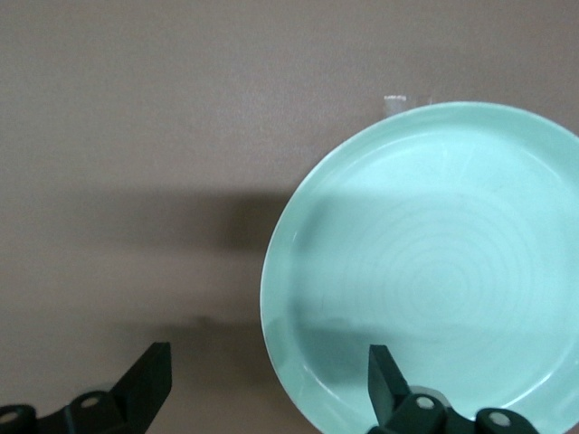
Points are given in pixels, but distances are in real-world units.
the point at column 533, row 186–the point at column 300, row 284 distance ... 13 cm
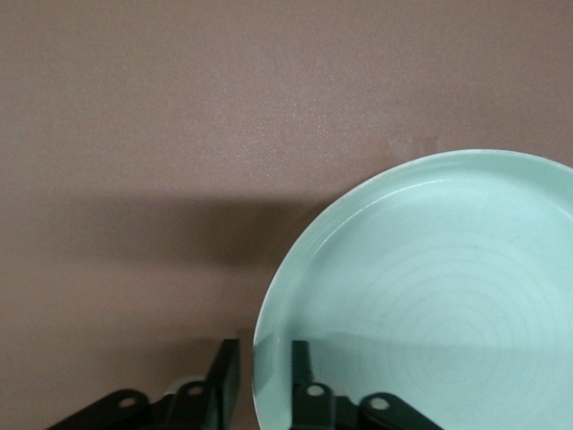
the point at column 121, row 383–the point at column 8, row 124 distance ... 12 cm
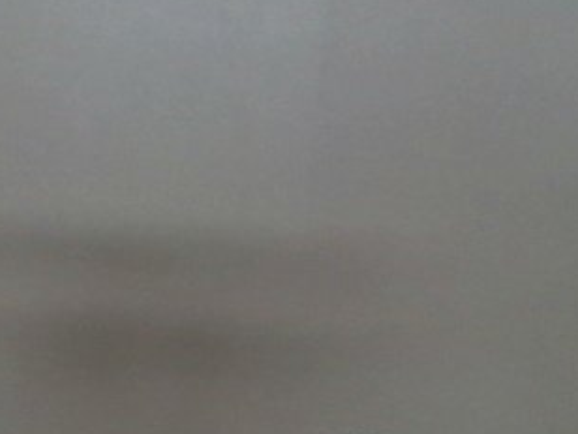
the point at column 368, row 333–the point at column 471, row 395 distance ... 10 cm
